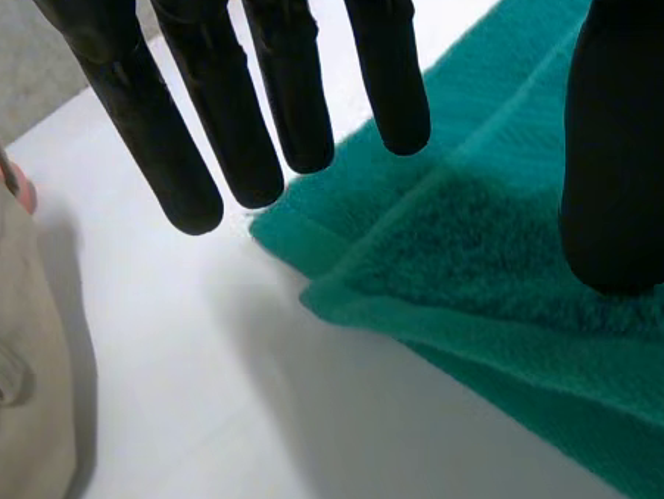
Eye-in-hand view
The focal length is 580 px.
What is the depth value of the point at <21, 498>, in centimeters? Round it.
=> That's 16 cm.
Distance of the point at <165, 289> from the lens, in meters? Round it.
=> Roughly 0.24 m.
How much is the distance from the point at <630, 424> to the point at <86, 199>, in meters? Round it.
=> They're about 0.33 m apart.
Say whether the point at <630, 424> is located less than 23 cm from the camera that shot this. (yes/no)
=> Yes.
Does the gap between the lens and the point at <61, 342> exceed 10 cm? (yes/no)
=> Yes.
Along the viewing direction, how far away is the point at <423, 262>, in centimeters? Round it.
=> I'd estimate 16 cm.
